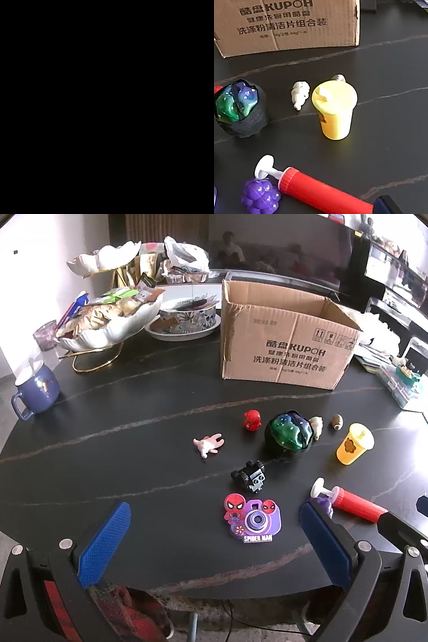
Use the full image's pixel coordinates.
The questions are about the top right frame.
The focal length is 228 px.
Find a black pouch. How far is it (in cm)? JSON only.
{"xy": [240, 107], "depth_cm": 23.1}
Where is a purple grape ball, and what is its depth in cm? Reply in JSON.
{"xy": [260, 198], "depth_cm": 20.1}
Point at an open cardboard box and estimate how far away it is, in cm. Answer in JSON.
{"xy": [285, 9], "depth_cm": 28.6}
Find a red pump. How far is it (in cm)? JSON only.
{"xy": [322, 198], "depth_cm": 19.4}
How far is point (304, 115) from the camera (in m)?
0.28
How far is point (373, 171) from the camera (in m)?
0.22
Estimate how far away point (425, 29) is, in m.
0.34
